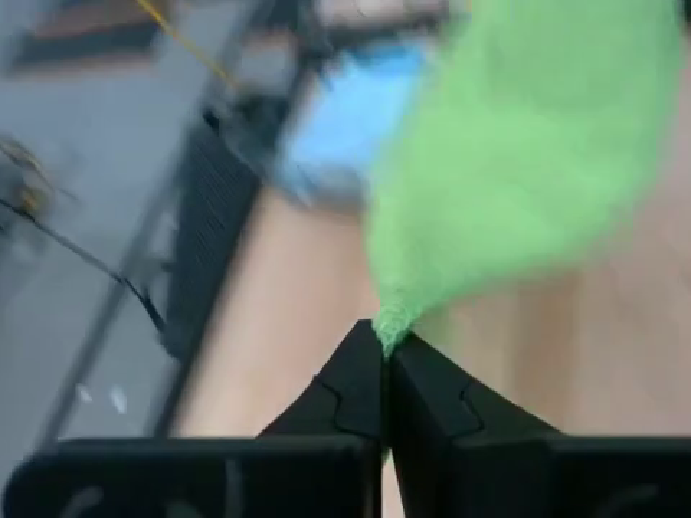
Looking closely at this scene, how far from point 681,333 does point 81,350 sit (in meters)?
1.905

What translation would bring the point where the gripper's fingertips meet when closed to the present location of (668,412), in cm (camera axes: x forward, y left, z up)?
(22.4, -22.3, -9.0)

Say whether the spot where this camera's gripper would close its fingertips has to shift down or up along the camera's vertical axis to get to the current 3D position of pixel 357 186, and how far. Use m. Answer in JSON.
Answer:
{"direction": "up", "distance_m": 0.093}

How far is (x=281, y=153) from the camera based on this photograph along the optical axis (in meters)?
0.500

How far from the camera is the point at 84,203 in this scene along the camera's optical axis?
2189 millimetres

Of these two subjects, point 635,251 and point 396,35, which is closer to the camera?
point 635,251

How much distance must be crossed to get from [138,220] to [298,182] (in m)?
1.716

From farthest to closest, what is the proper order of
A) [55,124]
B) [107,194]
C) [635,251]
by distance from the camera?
[55,124], [107,194], [635,251]

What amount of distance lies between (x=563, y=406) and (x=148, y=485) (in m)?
0.382

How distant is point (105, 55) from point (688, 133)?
3.223 m

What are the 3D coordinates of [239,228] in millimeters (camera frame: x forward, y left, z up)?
(546, 125, 36)

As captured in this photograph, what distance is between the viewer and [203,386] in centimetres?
46.9

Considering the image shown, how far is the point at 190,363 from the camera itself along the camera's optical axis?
48.1cm

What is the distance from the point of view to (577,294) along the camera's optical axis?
39.4 centimetres

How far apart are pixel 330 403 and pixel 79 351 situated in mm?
1991

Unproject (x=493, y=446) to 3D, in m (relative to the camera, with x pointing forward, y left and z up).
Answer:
(0.049, -0.016, -0.020)

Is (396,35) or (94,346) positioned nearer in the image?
(396,35)

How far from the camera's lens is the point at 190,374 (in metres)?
0.480

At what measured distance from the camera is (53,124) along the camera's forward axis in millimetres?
2647

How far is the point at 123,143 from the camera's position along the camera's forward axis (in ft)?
7.639

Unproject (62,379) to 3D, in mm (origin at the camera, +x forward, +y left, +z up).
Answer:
(1710, 1061, -450)

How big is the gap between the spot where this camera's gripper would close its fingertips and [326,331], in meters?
0.349

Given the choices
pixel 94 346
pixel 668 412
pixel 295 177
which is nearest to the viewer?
pixel 668 412

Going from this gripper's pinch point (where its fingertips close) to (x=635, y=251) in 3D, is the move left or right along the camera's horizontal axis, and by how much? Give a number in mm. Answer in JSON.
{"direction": "right", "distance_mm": 237}

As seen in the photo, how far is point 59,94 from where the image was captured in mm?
2805

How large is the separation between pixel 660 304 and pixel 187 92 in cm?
241.1

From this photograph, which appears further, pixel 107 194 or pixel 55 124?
pixel 55 124
